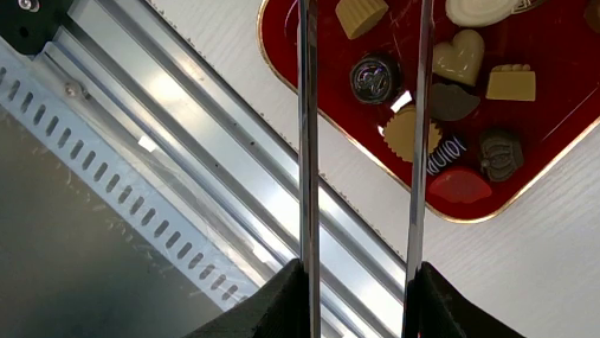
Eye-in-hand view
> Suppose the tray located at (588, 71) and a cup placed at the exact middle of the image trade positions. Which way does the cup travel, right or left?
Right
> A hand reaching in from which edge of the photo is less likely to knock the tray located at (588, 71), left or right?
Left
